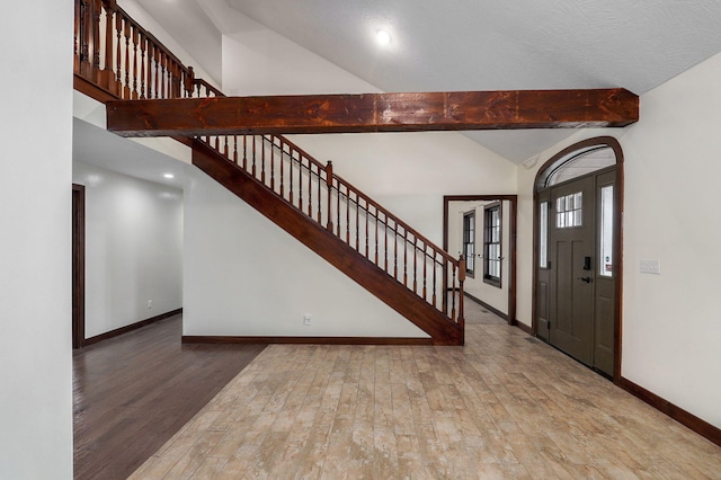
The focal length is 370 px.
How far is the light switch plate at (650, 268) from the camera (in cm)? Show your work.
Edge pixels: (639, 267), (660, 267)
Actual span ~ 17.5 cm
Apparent span = 660 - 639 = 21 px
Depth = focal length * actual span / apparent span = 370 * 17.5 / 21 = 308.3 cm
